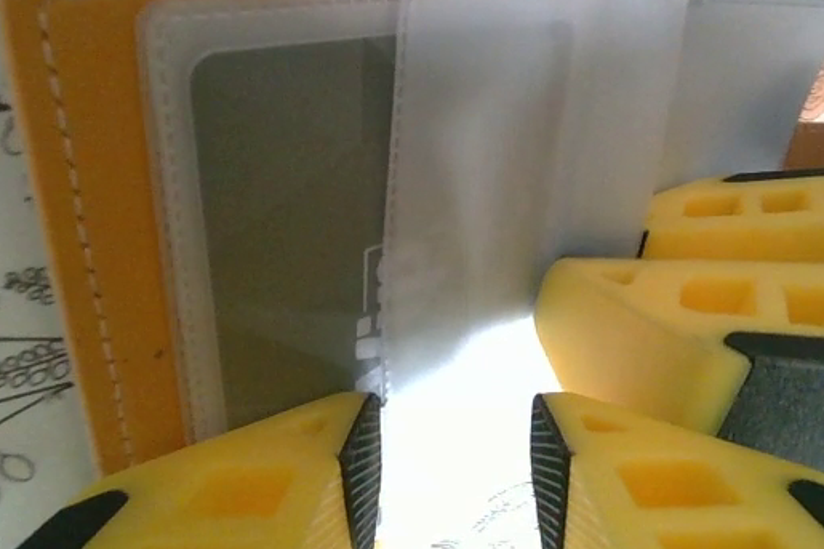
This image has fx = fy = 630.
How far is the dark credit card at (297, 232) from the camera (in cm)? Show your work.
Actual span ≈ 2.2 cm
Opposite edges: (209, 241), (383, 224)
Span in pixels = √((383 - 209)² + (241 - 224)²) = 175 px
Depth = focal length · actual span / span in pixels = 630 · 2.2 / 175 = 7.9 cm
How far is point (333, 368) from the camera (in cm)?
8.9
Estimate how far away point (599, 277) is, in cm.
9.6
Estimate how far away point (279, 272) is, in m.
0.077
